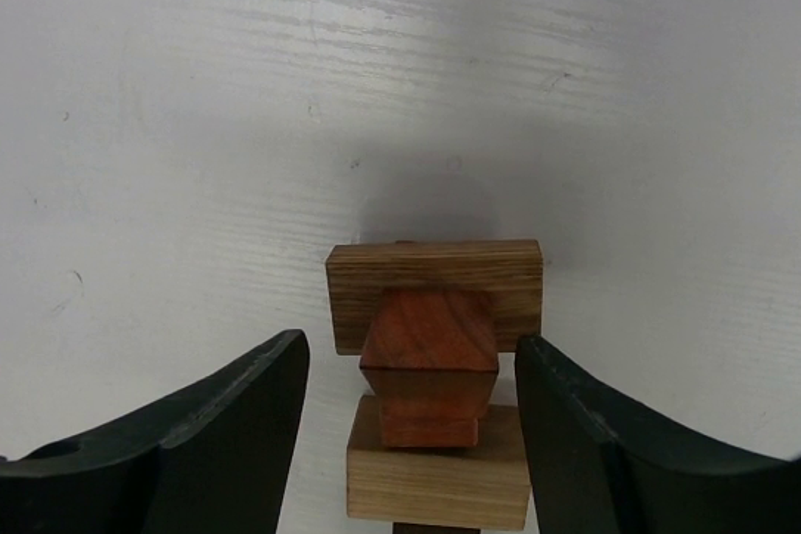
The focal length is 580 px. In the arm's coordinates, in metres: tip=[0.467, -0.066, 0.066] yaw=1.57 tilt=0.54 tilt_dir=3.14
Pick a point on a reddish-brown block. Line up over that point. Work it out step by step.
Reddish-brown block: pixel (427, 359)
Where the gripper would land: (411, 345)
Offset right in the image ≈ 0.005 m
Offset up in the image ≈ -0.001 m
Image right, in the arm's axes = (cos(yaw), sin(yaw)) = (cos(1.57), sin(1.57)) = (0.001, 1.000)
Image up, in the arm's axes = (-sin(yaw), cos(yaw)) = (-1.000, 0.001)
Move = offset right * image right + offset up * image up = 0.005 * (0.001, 1.000) + (-0.001) * (-1.000, 0.001) = (0.001, 0.005) m
Target = tip + move = (0.467, -0.066) + (0.001, 0.005) = (0.468, -0.061) m
Length of the move = sqrt(0.001^2 + 0.005^2) = 0.005 m
Lined up before the move (within 0.02 m)? 0.005 < 0.02, so yes
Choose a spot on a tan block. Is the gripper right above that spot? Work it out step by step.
Tan block: pixel (438, 478)
Where the gripper would land: (411, 345)
Offset right in the image ≈ 0.008 m
Offset up in the image ≈ -0.054 m
Image right, in the arm's axes = (cos(yaw), sin(yaw)) = (cos(1.57), sin(1.57)) = (0.001, 1.000)
Image up, in the arm's axes = (-sin(yaw), cos(yaw)) = (-1.000, 0.001)
Move = offset right * image right + offset up * image up = 0.008 * (0.001, 1.000) + (-0.054) * (-1.000, 0.001) = (0.054, 0.008) m
Target = tip + move = (0.467, -0.066) + (0.054, 0.008) = (0.521, -0.058) m
Length of the move = sqrt(0.054^2 + 0.008^2) = 0.055 m
Lined up (within 0.02 m)? 0.055 >= 0.02, so no
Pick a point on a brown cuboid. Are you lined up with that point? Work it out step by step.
Brown cuboid: pixel (435, 275)
Where the gripper would land: (411, 345)
Offset right in the image ≈ 0.007 m
Offset up in the image ≈ 0.015 m
Image right, in the arm's axes = (cos(yaw), sin(yaw)) = (cos(1.57), sin(1.57)) = (0.001, 1.000)
Image up, in the arm's axes = (-sin(yaw), cos(yaw)) = (-1.000, 0.001)
Move = offset right * image right + offset up * image up = 0.007 * (0.001, 1.000) + 0.015 * (-1.000, 0.001) = (-0.015, 0.007) m
Target = tip + move = (0.467, -0.066) + (-0.015, 0.007) = (0.452, -0.059) m
Length of the move = sqrt((-0.015)^2 + 0.007^2) = 0.017 m
Lined up (within 0.02 m)? 0.017 < 0.02, so yes
